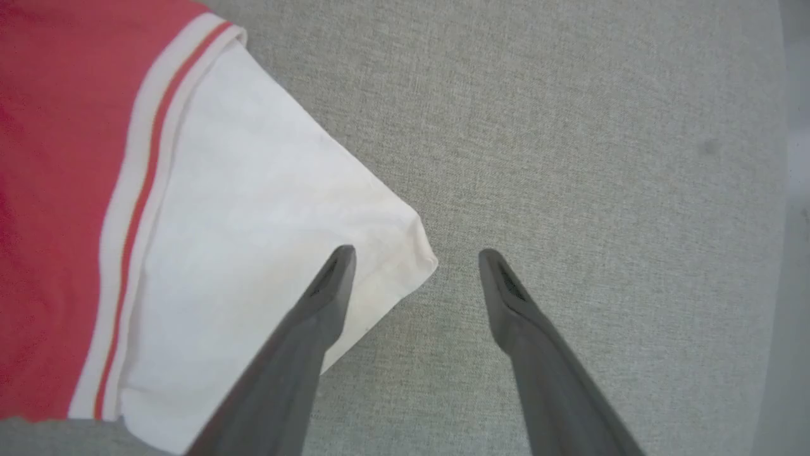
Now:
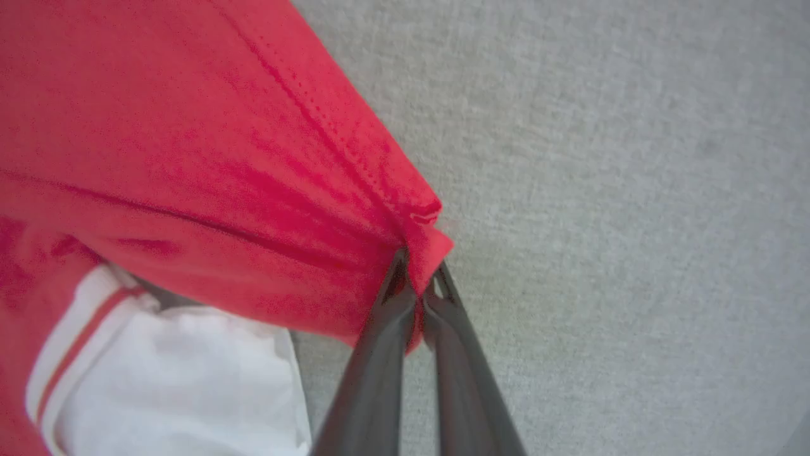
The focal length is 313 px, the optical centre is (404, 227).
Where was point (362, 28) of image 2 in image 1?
[354, 76]
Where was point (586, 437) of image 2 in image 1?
hidden
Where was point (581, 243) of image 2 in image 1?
[518, 223]
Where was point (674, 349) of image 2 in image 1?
[614, 318]
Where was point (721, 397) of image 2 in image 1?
[671, 370]
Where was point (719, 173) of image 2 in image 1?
[612, 172]
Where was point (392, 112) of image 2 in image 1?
[373, 127]
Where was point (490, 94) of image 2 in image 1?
[440, 117]
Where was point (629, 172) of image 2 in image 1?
[544, 170]
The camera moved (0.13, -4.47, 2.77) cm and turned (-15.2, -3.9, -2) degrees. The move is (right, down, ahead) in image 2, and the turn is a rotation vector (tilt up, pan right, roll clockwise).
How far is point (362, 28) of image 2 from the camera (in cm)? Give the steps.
In image 1: (354, 76)
Lens distortion: small
Without the rotation = (354, 76) rotated by (15.2, 3.9, 2) degrees = (376, -44)
Disparity in y = -44 − 28 = -72 px
Pixels from centre = -44 − 227 = -271 px
Depth = (focal length × move down − pixels from centre × move ahead) ÷ disparity = (313 × (-4.47) − (-271) × 2.77) ÷ (-72) = (-1399.11 − (-750.67)) ÷ (-72) = -648.44 ÷ (-72) = 9.0 cm
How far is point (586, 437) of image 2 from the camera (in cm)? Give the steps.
In image 1: hidden, so can't triangulate
Depth by eye ≈ 14.2 cm
